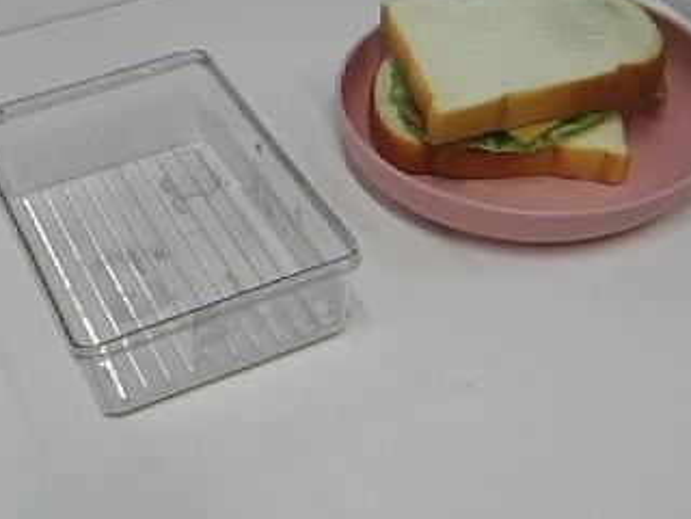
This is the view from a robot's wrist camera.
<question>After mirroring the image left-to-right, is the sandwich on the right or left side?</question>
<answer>left</answer>
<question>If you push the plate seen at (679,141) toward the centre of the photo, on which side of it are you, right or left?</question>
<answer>right</answer>
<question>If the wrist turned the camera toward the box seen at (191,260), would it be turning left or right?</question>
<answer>left</answer>
